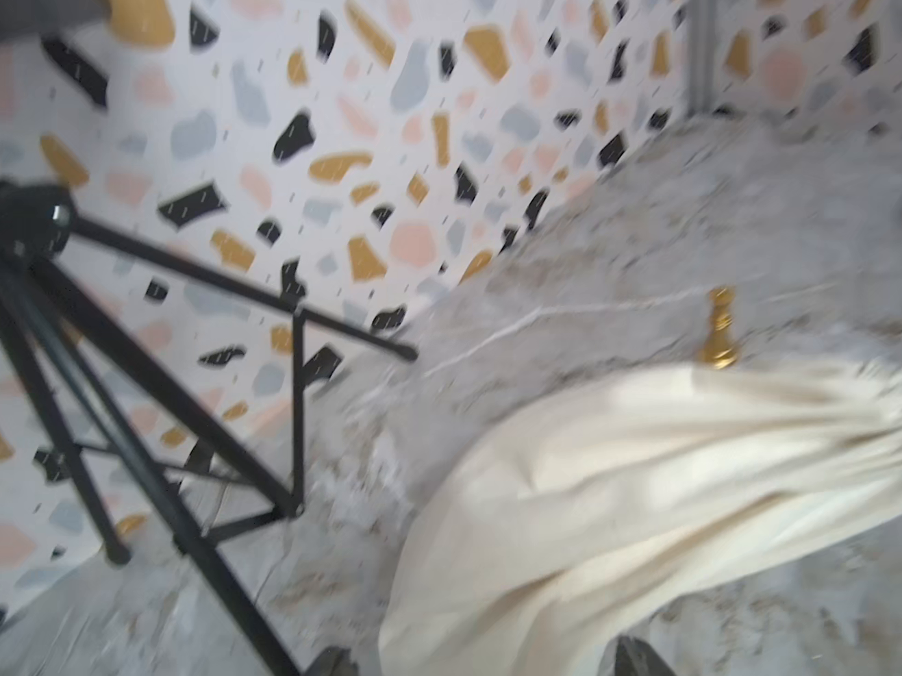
1. L/R offset to the tripod @ 4,229 from the tips (mm)? Count right as positive.
-214
2. If the hand keeps moving straight where it points, how far until the fingertips are level with the tripod @ 4,229 (mm)?
153
3. How far above or below the gripper's pointing line does the tripod @ 4,229 sit in the in-hand camera (mm)? Positive means down.
-61
